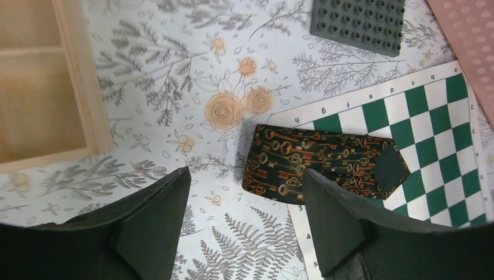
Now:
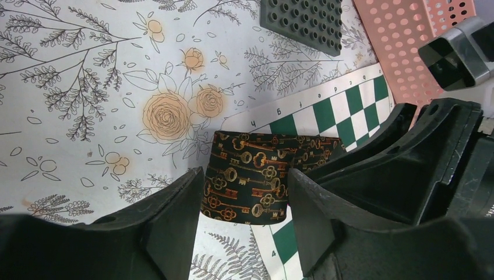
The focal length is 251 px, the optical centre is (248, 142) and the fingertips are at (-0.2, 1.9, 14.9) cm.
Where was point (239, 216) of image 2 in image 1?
[267, 192]
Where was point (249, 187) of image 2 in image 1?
[277, 170]
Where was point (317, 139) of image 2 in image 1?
[363, 138]
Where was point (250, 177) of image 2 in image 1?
[278, 161]
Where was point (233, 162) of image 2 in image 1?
[265, 148]
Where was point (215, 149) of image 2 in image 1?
[254, 138]
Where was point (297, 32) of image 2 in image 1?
[347, 37]
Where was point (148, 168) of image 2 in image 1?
[207, 149]
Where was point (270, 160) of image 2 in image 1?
[295, 149]
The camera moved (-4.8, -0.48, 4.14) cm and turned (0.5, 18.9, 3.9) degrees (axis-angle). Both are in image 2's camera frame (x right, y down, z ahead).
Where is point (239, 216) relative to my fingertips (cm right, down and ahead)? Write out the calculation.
Same point in image 1: (267, 192)
Lens distortion: small
Corrected for the turn = (267, 192) rotated by (-0.5, -18.9, -3.9) degrees = (186, 197)
Parallax in x = 186 - 239 = -53 px
Pixels from centre = 186 - 248 = -62 px
Depth = (focal length × move right - pixels from centre × move ahead) / parallax = (251 × (-4.8) - (-62) × 4.14) / (-53) = (-1204.8 - (-256.68)) / (-53) = -948.12 / (-53) = 17.9 cm
Right of the camera = (x - centre x) × depth / focal length = (239 - 248) × 17.9 / 251 = -0.6 cm
Down from the camera = (y - centre y) × depth / focal length = (216 - 142) × 17.9 / 251 = 5.3 cm
Offset = (right, down, depth) - fingertips = (-0.6, 5.3, 17.9) - (-0.2, 1.9, 14.9) = (-0.4, 3.4, 3.0) cm
Between the fingers? no
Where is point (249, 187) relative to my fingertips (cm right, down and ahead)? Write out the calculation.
Same point in image 1: (277, 170)
Lens distortion: small
Corrected for the turn = (277, 170) rotated by (-0.5, -18.9, -3.9) degrees = (195, 173)
Parallax in x = 195 - 249 = -54 px
Pixels from centre = 195 - 248 = -53 px
Depth = (focal length × move right - pixels from centre × move ahead) / parallax = (251 × (-4.8) - (-53) × 4.14) / (-54) = (-1204.8 - (-219.42)) / (-54) = -985.38 / (-54) = 18.2 cm
Right of the camera = (x - centre x) × depth / focal length = (249 - 248) × 18.2 / 251 = 0.1 cm
Down from the camera = (y - centre y) × depth / focal length = (187 - 142) × 18.2 / 251 = 3.3 cm
Offset = (right, down, depth) - fingertips = (0.1, 3.3, 18.2) - (-0.2, 1.9, 14.9) = (0.3, 1.4, 3.3) cm
Between the fingers? no
